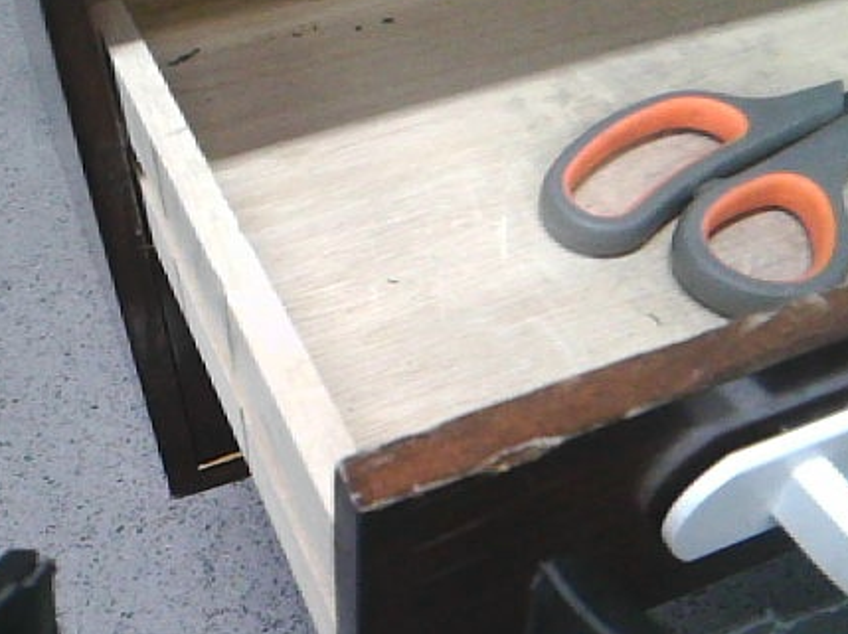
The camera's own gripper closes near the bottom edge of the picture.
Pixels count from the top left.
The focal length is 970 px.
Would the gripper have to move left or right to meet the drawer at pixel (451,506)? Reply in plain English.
To line up with the drawer at pixel (451,506), the gripper must shift right.

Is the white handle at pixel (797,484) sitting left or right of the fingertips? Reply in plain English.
In the photo, the white handle at pixel (797,484) is found to the right of the gripper.

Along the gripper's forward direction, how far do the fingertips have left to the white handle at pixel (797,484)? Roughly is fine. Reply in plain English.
Along the tool axis, the white handle at pixel (797,484) sits beyond the tool tip by 0.04 metres.

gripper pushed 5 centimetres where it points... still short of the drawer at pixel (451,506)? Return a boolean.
false

